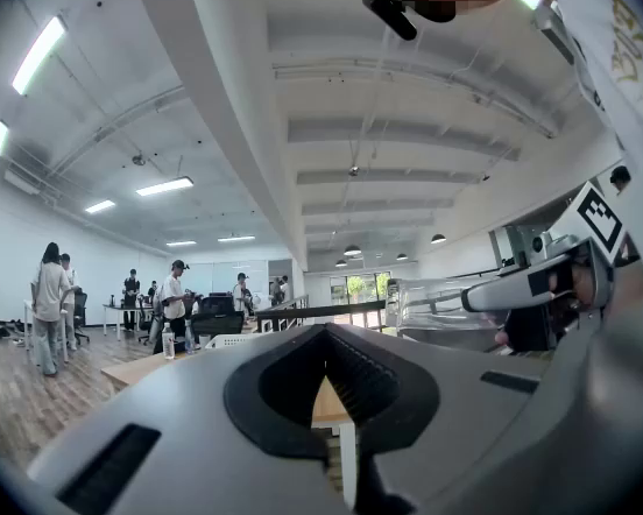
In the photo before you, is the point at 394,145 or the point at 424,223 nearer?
the point at 394,145

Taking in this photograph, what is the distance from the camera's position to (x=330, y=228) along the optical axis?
5.962 metres

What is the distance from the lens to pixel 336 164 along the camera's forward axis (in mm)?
3474

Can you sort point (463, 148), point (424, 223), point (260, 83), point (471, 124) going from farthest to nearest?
1. point (424, 223)
2. point (463, 148)
3. point (471, 124)
4. point (260, 83)

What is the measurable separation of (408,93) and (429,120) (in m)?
0.749

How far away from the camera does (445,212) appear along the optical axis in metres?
5.683

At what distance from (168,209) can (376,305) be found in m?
5.756

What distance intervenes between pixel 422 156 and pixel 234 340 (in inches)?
176.99

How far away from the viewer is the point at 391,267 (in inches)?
247.10

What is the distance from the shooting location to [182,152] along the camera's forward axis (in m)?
2.357

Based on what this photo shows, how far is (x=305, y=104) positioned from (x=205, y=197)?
3469 millimetres

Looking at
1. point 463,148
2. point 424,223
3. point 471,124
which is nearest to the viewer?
point 471,124

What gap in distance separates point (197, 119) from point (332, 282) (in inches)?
218.07

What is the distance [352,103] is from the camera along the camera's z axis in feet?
6.507

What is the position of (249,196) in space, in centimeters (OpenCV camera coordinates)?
(-188.1, -157.6, 424.0)

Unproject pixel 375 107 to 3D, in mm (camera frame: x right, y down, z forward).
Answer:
(792, -2155, 1968)

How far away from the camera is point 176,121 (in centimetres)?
173.0

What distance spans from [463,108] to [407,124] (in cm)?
105.5

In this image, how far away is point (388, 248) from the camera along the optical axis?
20.783 feet

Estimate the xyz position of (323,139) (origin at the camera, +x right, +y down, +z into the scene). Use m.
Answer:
(0.025, -1.870, 2.429)

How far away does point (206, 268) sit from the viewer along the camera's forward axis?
5.195 m

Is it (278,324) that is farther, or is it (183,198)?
(183,198)

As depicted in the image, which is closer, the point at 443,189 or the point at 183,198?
the point at 183,198
